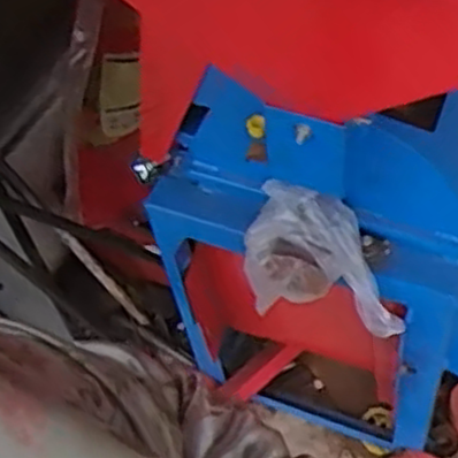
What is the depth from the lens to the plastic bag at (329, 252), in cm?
95.5
